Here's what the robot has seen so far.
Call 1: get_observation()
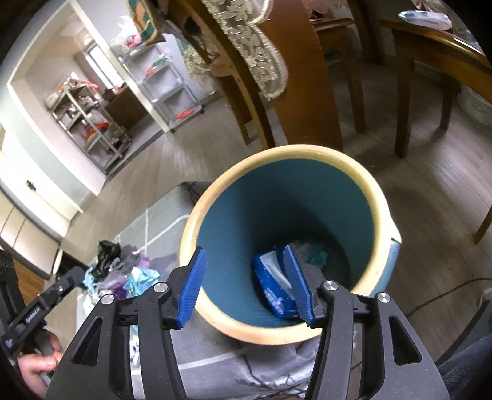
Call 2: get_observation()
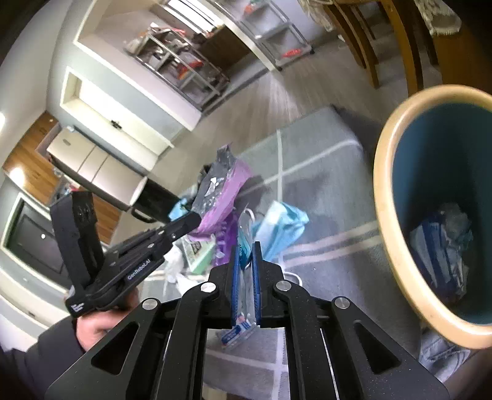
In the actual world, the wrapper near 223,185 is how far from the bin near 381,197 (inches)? About 6.0 inches.
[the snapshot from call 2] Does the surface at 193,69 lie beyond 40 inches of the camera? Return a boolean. True
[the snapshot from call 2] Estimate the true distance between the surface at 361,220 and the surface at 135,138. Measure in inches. About 124.9 inches.
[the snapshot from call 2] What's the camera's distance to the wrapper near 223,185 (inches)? About 7.9 inches.
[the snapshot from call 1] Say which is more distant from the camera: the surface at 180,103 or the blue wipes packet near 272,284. The surface at 180,103.
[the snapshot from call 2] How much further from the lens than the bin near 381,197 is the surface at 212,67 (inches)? About 78.1 inches.
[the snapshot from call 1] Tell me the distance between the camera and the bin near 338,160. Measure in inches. About 8.6 inches.
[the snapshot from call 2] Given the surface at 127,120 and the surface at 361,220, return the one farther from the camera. The surface at 127,120.
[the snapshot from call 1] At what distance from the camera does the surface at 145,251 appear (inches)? About 12.9 inches.
